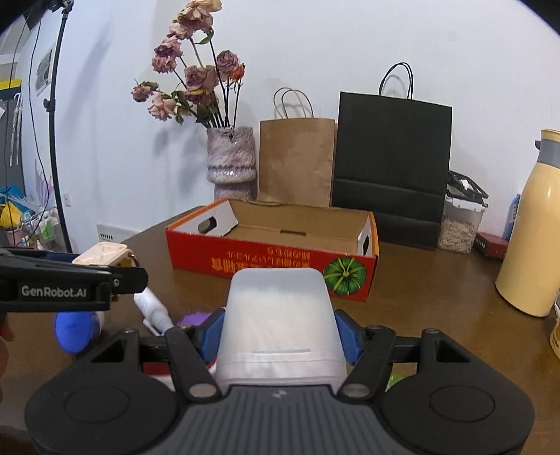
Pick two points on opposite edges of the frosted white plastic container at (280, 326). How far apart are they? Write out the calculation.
Physical span ≈ 5.3 cm
Edge pixels: (222, 330), (337, 329)
Span in the image = √((337 - 222)² + (330 - 329)²) = 115 px
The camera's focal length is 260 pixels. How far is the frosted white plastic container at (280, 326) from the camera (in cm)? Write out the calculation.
Distance from the camera = focal length × physical span / span in the image = 260 × 5.3 / 115 = 12.0 cm
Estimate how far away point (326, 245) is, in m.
0.526
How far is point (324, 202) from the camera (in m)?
0.606
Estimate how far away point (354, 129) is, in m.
0.494
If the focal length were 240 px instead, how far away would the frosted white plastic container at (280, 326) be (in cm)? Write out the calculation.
Distance from the camera = focal length × physical span / span in the image = 240 × 5.3 / 115 = 11.1 cm
